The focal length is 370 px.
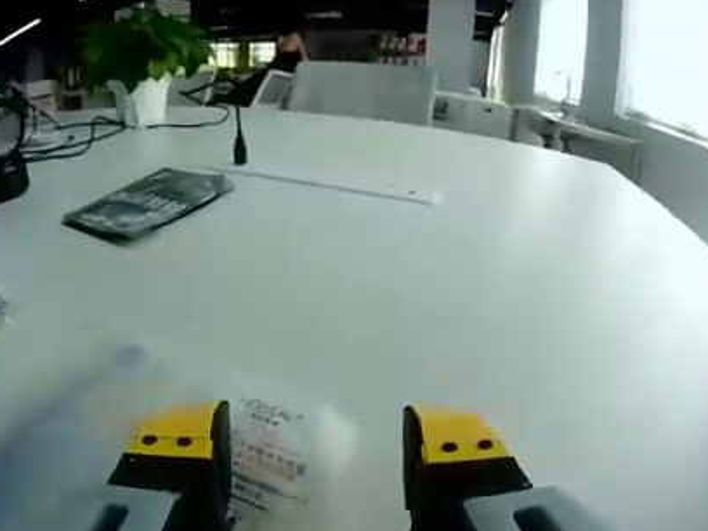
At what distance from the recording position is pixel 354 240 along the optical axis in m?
0.293

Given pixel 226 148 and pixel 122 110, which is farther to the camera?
pixel 122 110

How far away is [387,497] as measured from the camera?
4.56 inches

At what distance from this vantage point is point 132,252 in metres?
0.246

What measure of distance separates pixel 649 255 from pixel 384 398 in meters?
0.356

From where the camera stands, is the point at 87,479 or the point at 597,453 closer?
the point at 87,479

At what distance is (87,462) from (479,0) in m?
6.082

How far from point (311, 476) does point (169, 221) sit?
0.843ft

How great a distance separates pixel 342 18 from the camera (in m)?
4.619

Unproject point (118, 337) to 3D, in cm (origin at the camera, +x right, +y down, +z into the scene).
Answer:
(-12.6, 4.2, 16.8)

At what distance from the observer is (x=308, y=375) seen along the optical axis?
6.62 inches

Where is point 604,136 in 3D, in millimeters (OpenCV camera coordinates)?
(1001, -477, 1140)

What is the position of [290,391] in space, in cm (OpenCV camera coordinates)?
(-2.8, 5.7, 15.8)

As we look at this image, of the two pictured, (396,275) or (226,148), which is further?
(226,148)

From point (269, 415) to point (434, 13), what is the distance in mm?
5519

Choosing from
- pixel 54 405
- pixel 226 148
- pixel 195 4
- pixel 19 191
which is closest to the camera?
pixel 54 405

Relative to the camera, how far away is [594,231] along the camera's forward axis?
35.7cm

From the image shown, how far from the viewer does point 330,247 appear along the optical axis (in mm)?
281

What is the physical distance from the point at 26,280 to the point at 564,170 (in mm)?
795

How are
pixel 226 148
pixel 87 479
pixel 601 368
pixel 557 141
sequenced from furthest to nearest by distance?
pixel 557 141, pixel 226 148, pixel 601 368, pixel 87 479

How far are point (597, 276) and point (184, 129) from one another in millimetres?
771

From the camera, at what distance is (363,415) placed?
150 mm

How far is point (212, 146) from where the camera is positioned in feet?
1.800
